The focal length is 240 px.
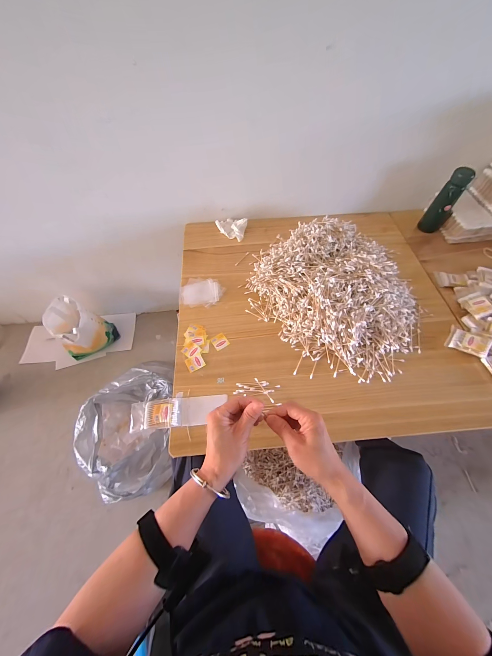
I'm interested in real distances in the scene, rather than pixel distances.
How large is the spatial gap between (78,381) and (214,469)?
1621mm

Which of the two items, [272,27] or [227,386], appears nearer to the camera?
[227,386]

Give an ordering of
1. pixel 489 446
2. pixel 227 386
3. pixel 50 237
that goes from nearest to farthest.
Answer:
pixel 227 386 < pixel 489 446 < pixel 50 237

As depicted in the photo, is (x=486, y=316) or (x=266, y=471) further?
(x=266, y=471)

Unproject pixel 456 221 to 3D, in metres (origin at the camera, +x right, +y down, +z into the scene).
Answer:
(0.731, -0.369, 0.840)

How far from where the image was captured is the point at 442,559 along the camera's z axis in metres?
0.82

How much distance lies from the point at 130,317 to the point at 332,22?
1644 mm

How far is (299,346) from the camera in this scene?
66.2cm

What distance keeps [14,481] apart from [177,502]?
1.51 m

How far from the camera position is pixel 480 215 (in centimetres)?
83.0

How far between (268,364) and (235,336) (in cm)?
12.7

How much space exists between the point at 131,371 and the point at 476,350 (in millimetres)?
1323

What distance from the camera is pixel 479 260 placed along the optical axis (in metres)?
0.84

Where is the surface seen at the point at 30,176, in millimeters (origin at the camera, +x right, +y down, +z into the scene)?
(-1320, -926, 1479)

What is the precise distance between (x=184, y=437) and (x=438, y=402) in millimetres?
616

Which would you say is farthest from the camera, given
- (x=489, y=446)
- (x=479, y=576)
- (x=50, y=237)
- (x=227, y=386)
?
(x=50, y=237)

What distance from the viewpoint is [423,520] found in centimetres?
46.6

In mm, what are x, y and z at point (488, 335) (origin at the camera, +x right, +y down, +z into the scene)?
(650, 19, 647)

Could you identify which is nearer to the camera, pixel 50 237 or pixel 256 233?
pixel 256 233

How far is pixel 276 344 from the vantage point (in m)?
0.67

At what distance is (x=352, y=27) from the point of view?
75.2cm

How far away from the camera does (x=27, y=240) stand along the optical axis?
66.63 inches

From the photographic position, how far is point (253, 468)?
34.91 inches
